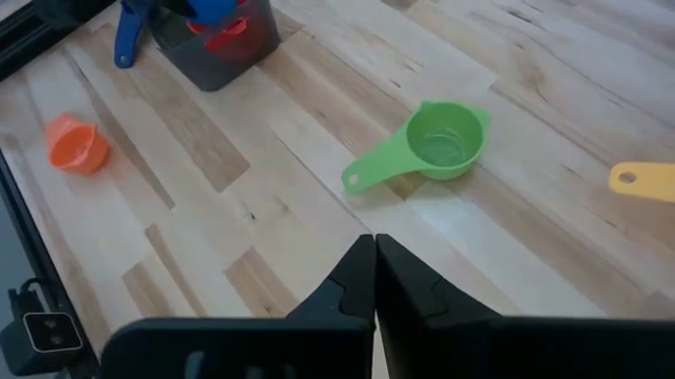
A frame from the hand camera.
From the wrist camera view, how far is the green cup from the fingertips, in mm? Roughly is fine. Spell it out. two hundred fifty-six millimetres
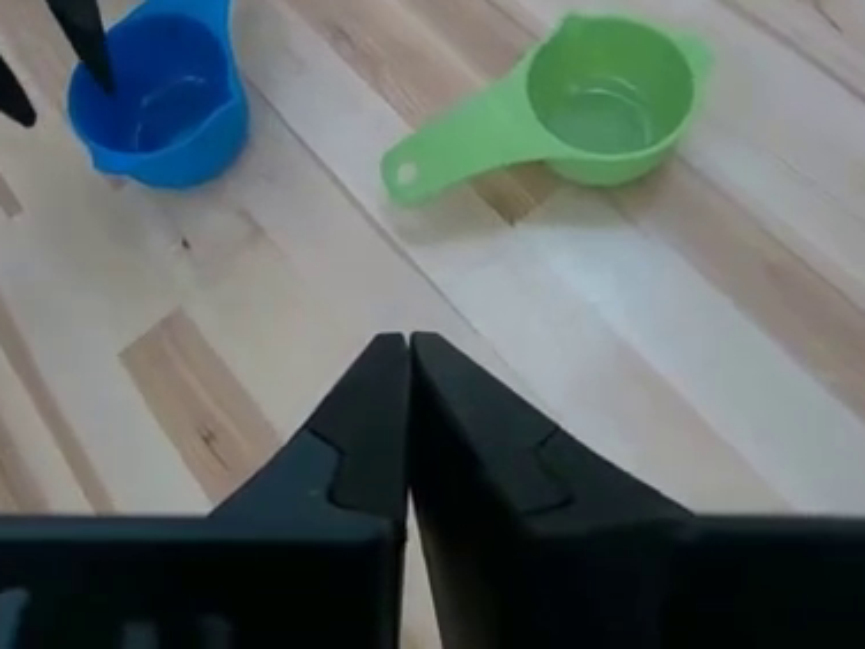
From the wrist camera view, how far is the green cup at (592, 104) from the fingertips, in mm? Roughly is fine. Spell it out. two hundred seventy-two millimetres
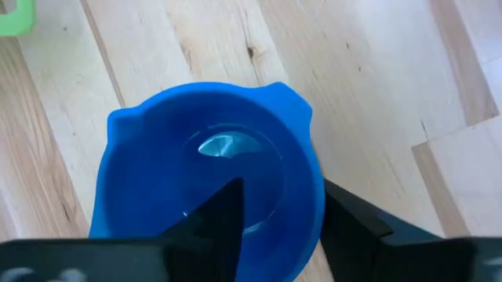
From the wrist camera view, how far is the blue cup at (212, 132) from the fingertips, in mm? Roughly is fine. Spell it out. forty-two millimetres
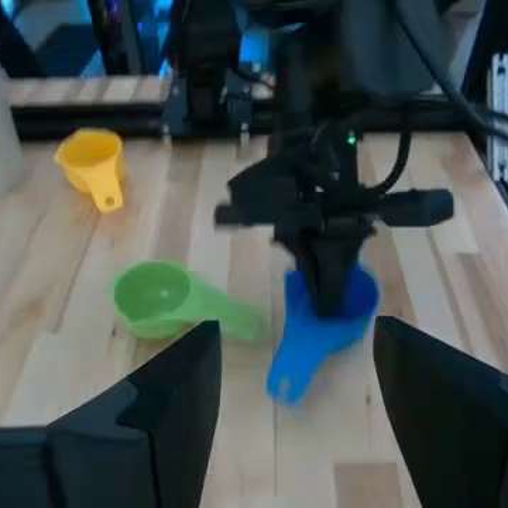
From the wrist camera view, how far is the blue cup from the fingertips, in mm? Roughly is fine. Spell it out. two hundred fifty-four millimetres
